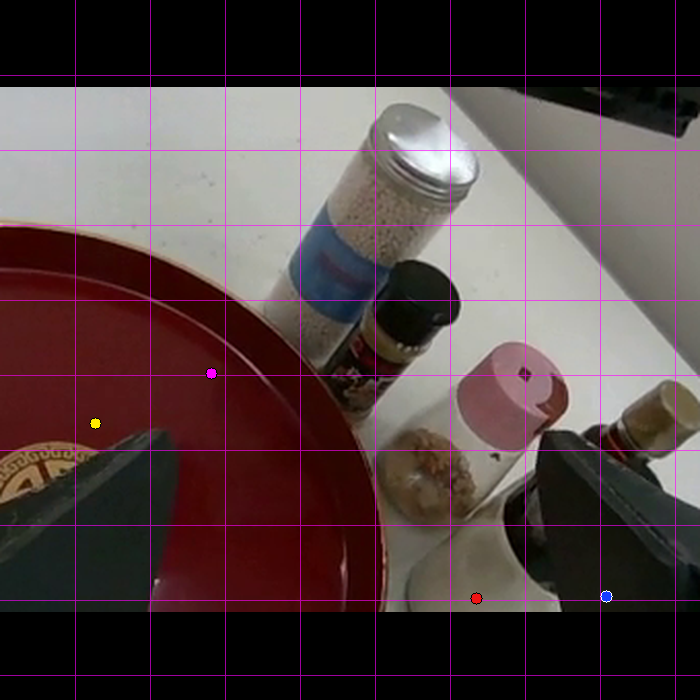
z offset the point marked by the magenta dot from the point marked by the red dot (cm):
7
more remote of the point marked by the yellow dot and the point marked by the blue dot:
point marked by the yellow dot
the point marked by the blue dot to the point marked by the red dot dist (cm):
28
